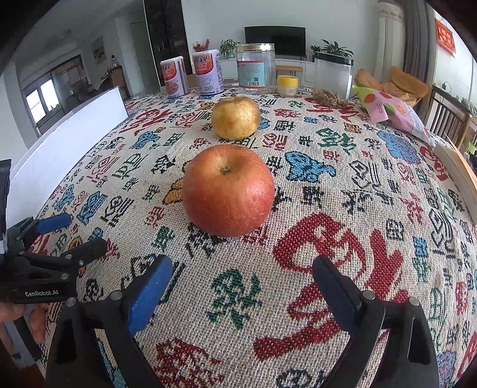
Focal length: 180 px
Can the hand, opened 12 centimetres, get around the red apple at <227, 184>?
yes
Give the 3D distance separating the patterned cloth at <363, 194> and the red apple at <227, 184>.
roughly 13.1 centimetres
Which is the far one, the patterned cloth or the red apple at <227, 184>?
the patterned cloth
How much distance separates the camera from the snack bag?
roughly 23.2 centimetres
